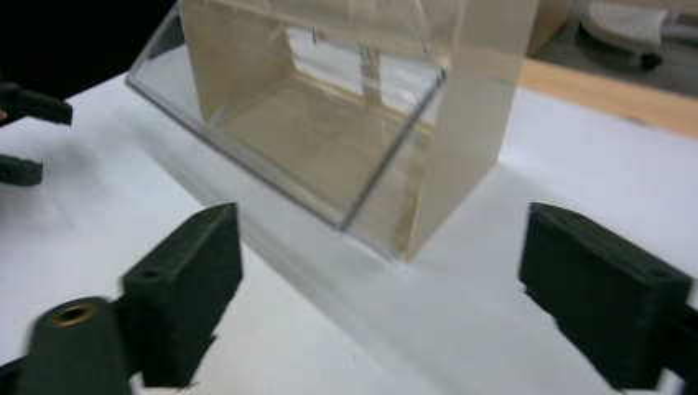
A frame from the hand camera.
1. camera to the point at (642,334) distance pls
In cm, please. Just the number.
6.4
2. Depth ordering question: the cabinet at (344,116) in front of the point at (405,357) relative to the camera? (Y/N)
N
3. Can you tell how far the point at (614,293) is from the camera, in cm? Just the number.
6.8
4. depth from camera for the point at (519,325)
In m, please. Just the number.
0.207
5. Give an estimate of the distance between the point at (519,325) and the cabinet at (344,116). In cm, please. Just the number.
23.8
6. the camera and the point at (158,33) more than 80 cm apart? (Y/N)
N
